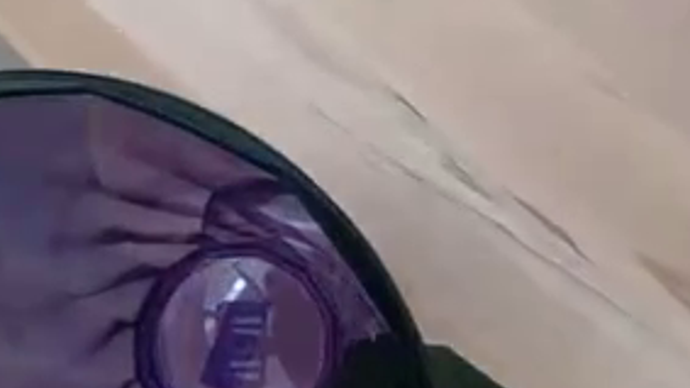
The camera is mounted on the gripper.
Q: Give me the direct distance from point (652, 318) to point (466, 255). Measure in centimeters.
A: 5.8 centimeters
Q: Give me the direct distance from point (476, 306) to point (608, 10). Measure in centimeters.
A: 9.9 centimeters
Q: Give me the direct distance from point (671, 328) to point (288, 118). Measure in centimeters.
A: 13.5 centimeters
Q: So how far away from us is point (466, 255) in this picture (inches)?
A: 9.8 inches
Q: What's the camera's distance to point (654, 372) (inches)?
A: 9.4 inches
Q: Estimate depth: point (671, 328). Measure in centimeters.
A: 23.9 centimeters
